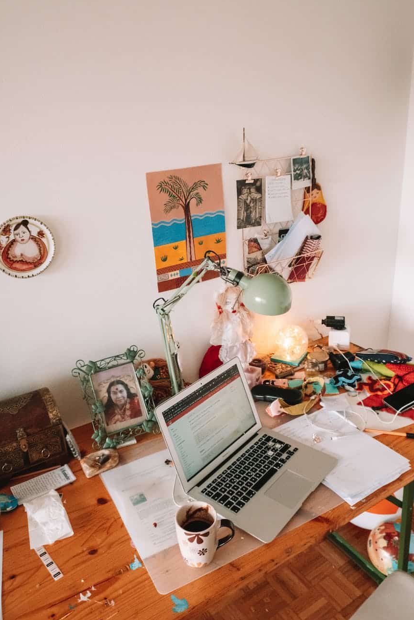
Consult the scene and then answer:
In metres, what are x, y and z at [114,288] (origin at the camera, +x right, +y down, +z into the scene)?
(-0.29, -0.07, 1.41)

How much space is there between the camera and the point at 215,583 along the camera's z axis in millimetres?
907

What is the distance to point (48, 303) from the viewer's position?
1.32 meters

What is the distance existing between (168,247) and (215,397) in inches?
20.5

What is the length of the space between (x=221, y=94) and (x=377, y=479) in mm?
1210

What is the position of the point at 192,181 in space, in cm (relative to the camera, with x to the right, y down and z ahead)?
(-5, -41, 145)

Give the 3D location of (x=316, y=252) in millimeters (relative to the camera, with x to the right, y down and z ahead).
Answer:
(418, -221, 1720)

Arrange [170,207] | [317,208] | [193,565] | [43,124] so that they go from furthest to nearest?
[317,208] > [170,207] > [43,124] > [193,565]

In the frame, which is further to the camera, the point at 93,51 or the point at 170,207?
the point at 170,207

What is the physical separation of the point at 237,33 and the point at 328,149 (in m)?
0.54

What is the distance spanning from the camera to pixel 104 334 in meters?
1.44

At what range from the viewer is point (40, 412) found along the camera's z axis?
4.08 feet

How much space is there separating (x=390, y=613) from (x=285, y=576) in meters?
0.74

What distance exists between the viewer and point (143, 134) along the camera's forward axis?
133 centimetres

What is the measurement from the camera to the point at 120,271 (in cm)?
141

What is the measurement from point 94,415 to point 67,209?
23.7 inches

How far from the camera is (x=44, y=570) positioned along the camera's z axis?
3.21ft

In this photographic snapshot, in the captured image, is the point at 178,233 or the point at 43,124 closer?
the point at 43,124

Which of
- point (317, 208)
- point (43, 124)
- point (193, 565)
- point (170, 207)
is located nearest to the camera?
point (193, 565)

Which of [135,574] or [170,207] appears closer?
[135,574]

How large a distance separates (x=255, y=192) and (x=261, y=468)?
91cm

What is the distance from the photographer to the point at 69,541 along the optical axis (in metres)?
1.04

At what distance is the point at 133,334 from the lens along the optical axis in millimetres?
1499
